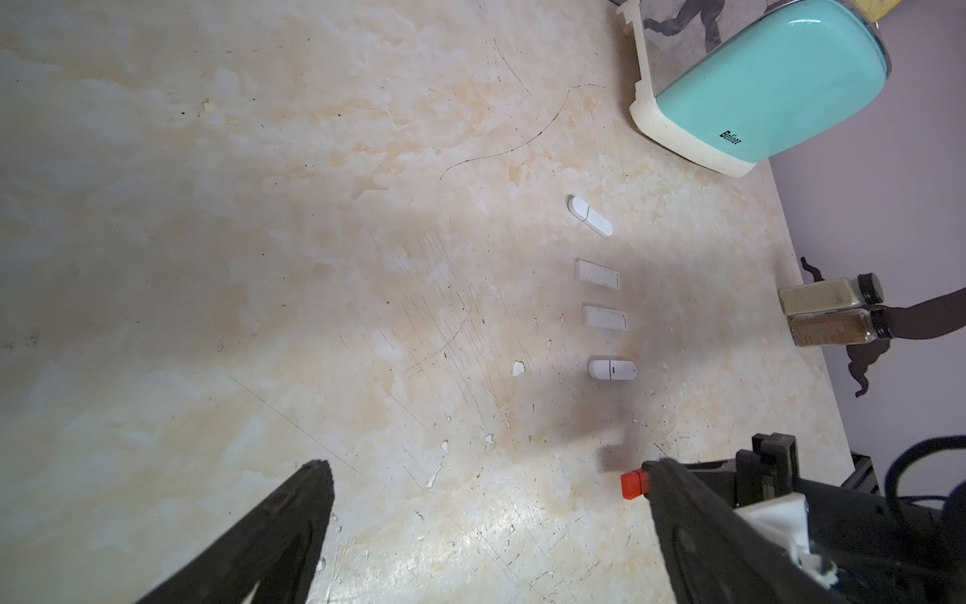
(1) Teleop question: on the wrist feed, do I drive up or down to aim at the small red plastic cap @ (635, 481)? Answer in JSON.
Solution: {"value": "down"}
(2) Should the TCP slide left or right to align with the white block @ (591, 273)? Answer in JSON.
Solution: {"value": "right"}
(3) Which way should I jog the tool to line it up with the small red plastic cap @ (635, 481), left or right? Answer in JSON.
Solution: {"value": "right"}
